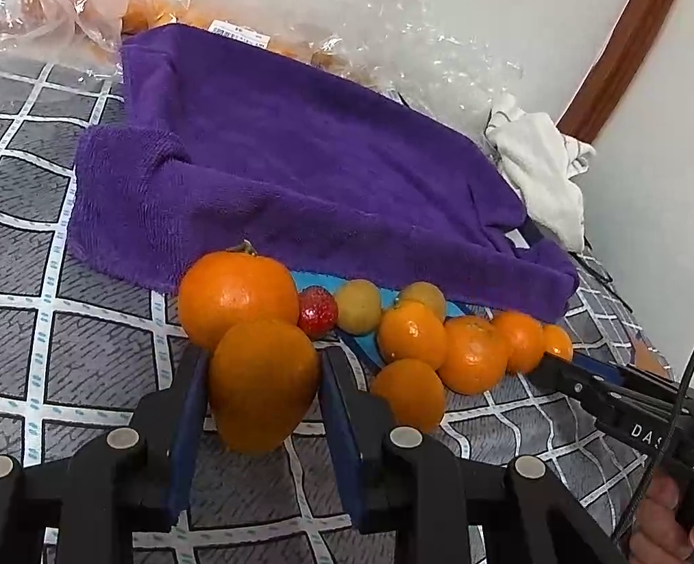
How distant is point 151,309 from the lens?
0.14m

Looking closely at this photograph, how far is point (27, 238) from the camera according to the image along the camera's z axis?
12.5 cm

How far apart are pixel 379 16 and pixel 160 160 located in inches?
15.77

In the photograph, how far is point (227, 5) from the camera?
0.33 metres

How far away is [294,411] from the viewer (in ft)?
0.36

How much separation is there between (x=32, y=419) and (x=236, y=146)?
0.638 ft

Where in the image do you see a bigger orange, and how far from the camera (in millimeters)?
(236, 297), 128 millimeters

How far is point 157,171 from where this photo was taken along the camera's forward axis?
0.14m

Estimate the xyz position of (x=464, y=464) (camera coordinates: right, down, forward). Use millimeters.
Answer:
(26, 37, 79)

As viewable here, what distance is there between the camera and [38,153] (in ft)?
0.50

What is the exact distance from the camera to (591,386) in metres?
0.20

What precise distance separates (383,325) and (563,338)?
14.3 centimetres

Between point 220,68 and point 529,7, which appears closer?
point 220,68

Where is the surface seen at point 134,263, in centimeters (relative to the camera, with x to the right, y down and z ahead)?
(-7.8, -0.6, 14.2)

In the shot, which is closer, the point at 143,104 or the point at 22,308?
the point at 22,308

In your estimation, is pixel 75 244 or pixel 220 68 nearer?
pixel 75 244

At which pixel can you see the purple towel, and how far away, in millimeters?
[311, 166], 271 millimeters

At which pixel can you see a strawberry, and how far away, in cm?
(316, 312), 17.0 cm

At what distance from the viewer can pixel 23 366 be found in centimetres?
9.9

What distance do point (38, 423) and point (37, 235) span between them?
0.08 meters
